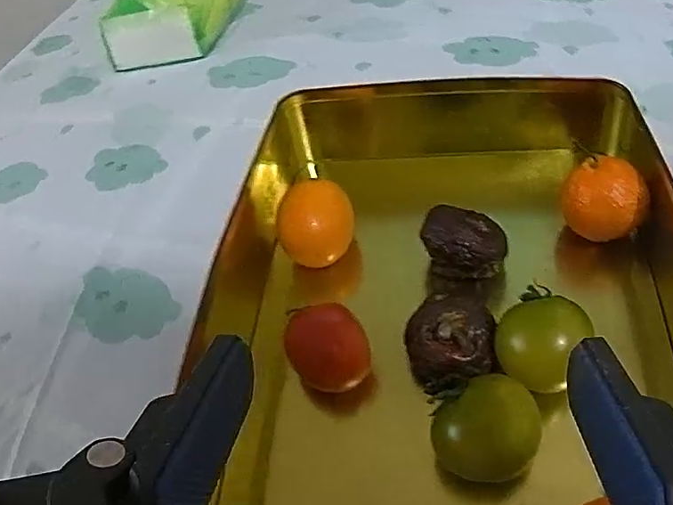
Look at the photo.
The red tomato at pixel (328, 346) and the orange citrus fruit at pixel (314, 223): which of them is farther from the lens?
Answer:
The orange citrus fruit is deeper.
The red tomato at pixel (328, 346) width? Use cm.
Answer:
Around 3.0 centimeters across.
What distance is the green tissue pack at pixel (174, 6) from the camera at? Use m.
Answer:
0.384 meters from the camera.
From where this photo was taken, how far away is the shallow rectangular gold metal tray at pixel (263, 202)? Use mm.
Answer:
Close to 239 millimeters.
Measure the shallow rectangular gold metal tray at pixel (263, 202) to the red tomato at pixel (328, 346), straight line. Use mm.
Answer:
Looks like 80 millimeters.
